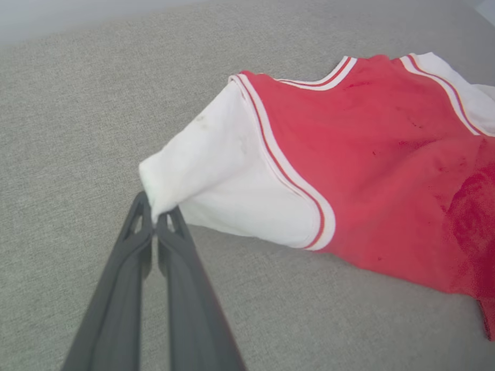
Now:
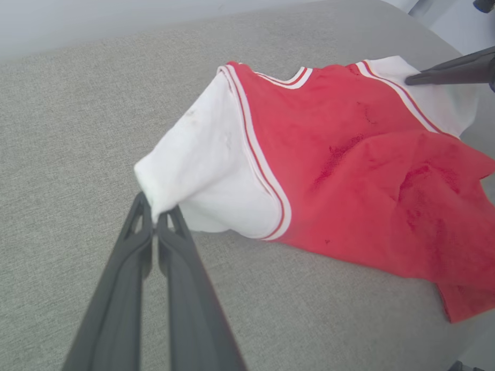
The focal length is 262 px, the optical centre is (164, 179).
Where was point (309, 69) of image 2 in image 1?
[353, 60]
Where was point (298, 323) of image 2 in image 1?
[337, 340]
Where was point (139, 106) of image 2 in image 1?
[171, 97]
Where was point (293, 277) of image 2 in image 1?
[334, 291]
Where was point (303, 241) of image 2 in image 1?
[347, 254]
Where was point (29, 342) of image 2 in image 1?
[60, 353]
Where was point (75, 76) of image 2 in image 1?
[100, 61]
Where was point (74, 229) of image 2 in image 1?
[104, 235]
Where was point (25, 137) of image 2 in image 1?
[50, 131]
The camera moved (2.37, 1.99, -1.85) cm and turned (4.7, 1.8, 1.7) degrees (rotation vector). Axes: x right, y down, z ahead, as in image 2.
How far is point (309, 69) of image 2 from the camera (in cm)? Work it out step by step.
In image 1: (353, 60)
Lens distortion: too large to triangulate
Estimated depth ≈ 33.6 cm
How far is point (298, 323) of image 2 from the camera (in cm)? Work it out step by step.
In image 1: (337, 340)
Lens distortion: too large to triangulate
Estimated depth ≈ 20.9 cm
